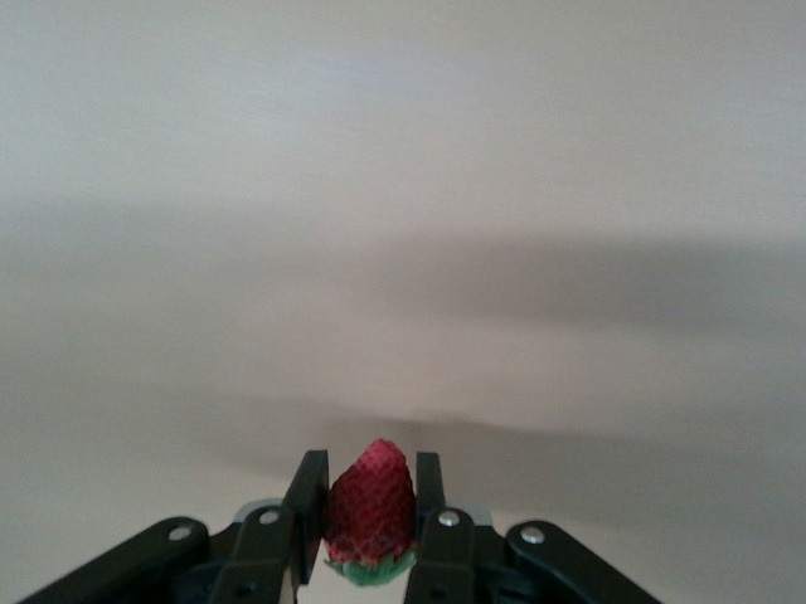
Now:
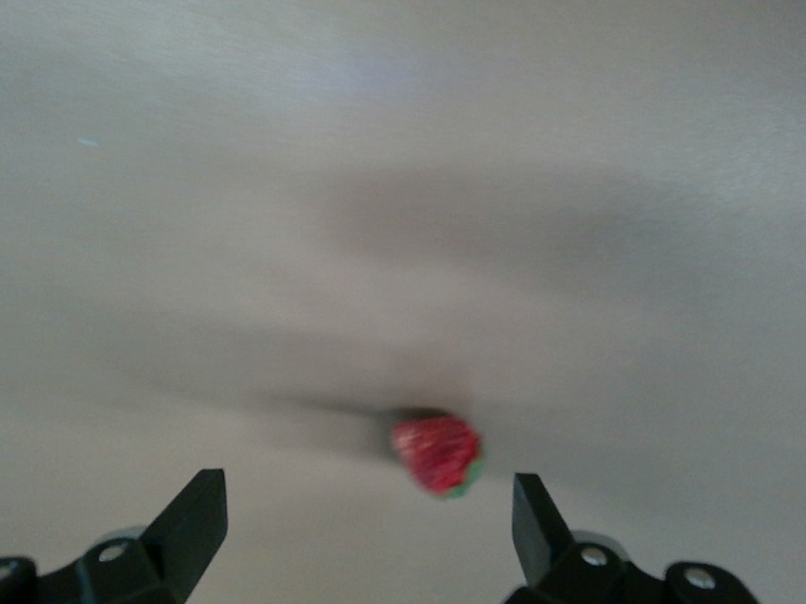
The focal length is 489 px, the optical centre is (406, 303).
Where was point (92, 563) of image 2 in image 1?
on the gripper
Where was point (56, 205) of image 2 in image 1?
[500, 18]
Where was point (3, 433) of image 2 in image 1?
[406, 323]
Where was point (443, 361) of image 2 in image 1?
out of view
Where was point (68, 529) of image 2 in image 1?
[466, 445]
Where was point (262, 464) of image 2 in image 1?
[725, 329]
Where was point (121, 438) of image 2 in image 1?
[545, 313]
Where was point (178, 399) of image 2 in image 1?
[623, 249]
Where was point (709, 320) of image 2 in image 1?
out of view
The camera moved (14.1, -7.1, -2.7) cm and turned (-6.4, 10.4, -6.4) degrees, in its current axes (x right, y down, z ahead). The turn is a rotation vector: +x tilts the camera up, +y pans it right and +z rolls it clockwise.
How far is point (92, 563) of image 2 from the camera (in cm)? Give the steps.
Match in image 1: it moves with the camera, so can't triangulate
Estimated depth ≈ 10.1 cm
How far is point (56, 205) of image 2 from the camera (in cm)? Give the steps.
Match in image 1: (500, 18)
Lens distortion: small
Corrected for the turn = (500, 18) rotated by (6.4, -10.4, 6.4) degrees = (449, -44)
Parallax in x = 449 - 56 = 393 px
Pixels from centre = 449 - 406 = 43 px
Depth = (focal length × move right - pixels from centre × move ahead) / parallax = (489 × 14.1 - 43 × (-2.7)) / 393 = (6894.9 - (-116.1)) / 393 = 7011 / 393 = 17.8 cm
